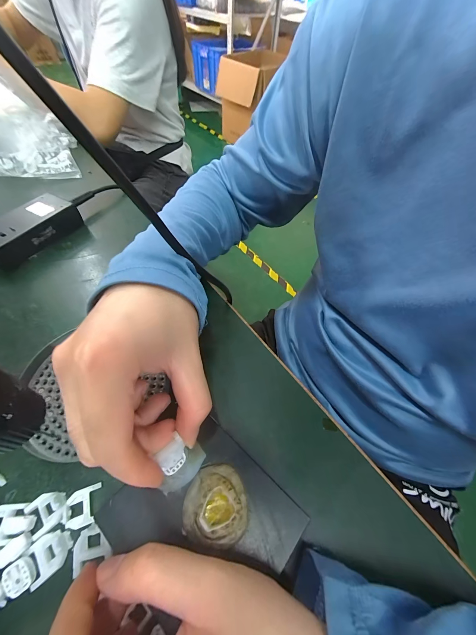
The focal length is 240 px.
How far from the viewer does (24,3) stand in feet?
2.005

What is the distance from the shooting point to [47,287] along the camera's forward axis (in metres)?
0.276

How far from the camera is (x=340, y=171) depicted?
0.690ft

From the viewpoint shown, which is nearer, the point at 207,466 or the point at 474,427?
the point at 207,466

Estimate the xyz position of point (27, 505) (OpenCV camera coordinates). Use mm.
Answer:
(-142, 127, 163)

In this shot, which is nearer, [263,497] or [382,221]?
[263,497]

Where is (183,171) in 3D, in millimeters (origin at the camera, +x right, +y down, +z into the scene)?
(-183, -487, 811)

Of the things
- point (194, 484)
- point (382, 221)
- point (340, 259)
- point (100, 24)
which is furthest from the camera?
point (100, 24)

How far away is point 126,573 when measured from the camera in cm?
11.6

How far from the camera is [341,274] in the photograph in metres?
0.255

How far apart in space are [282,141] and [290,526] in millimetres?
316

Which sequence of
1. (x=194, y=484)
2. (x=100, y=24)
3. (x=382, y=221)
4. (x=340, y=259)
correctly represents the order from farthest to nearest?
(x=100, y=24) → (x=340, y=259) → (x=382, y=221) → (x=194, y=484)

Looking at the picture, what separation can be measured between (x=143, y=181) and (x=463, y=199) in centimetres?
81.5

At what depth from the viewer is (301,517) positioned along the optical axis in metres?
0.158

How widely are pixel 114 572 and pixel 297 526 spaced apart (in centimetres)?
10.5

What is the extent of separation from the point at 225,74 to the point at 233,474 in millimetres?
2723

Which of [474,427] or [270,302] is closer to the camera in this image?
[474,427]

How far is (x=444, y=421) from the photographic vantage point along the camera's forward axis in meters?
0.223

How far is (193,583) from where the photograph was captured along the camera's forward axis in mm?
110

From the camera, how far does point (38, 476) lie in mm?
178

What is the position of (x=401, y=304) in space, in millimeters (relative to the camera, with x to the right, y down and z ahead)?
(141, -11, 209)

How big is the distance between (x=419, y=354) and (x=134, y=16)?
0.751 metres

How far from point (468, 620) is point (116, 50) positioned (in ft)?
2.796
